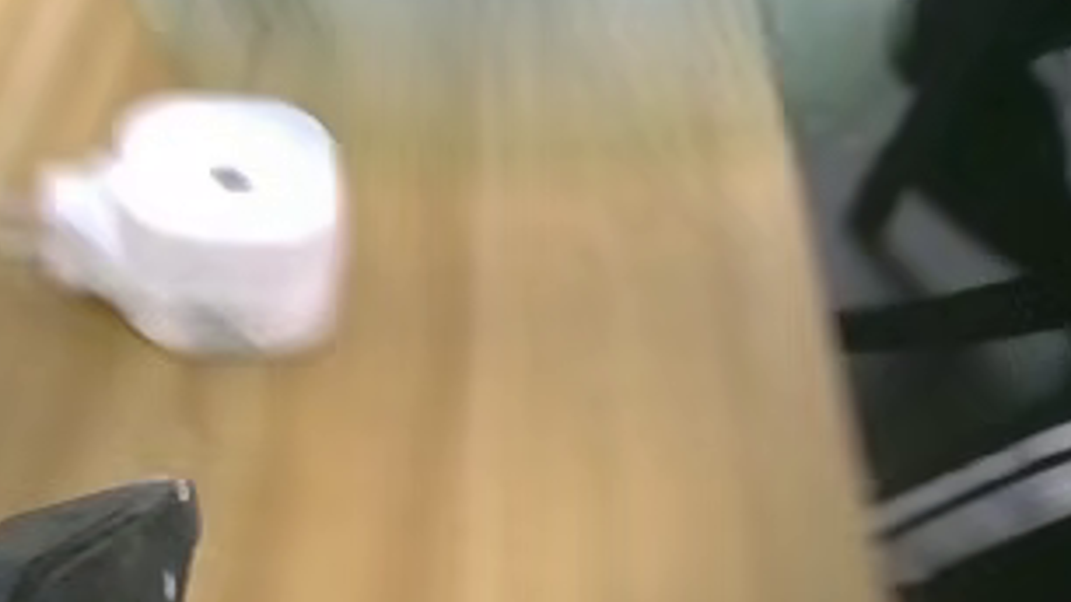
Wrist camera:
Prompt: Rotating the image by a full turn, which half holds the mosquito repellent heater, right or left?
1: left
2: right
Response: 1

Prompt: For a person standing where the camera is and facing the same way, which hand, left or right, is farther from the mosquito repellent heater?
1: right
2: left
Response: 1

